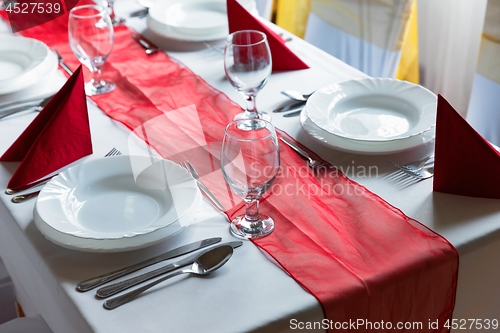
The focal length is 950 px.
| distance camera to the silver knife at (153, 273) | 1.3 metres |
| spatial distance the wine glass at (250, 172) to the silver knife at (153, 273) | 0.2 metres |
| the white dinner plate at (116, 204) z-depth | 1.5 metres |
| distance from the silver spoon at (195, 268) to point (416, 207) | 0.4 metres |
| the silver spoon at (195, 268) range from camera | 1.3 metres |
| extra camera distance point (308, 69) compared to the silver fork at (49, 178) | 0.4 metres |
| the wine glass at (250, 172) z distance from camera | 1.3 metres |
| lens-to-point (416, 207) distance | 1.4 metres |
